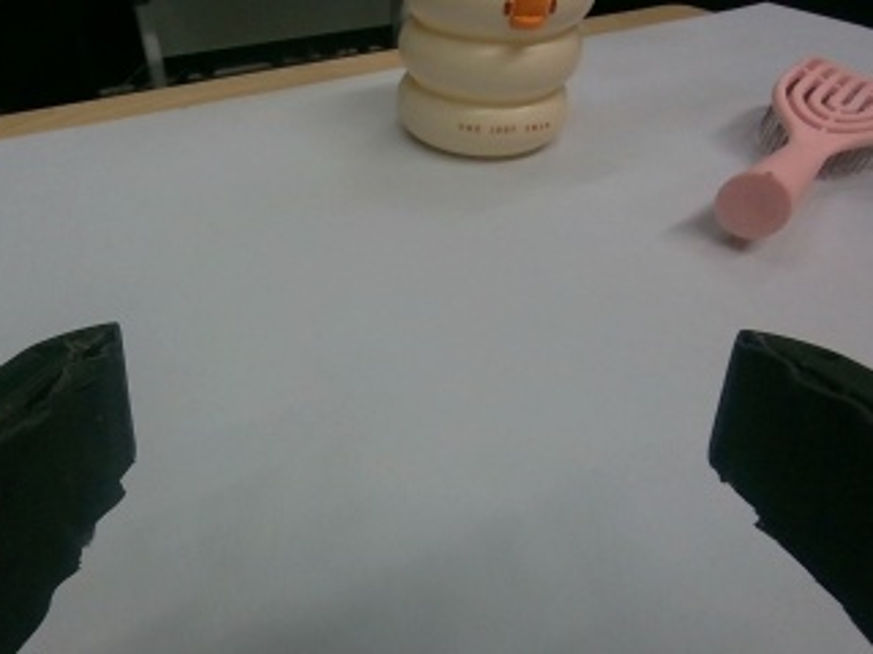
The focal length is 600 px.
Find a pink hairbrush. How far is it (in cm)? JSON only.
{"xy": [841, 115], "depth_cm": 32.3}
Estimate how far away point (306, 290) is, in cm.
25.4
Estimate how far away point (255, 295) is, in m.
0.251
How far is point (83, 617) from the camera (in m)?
0.153
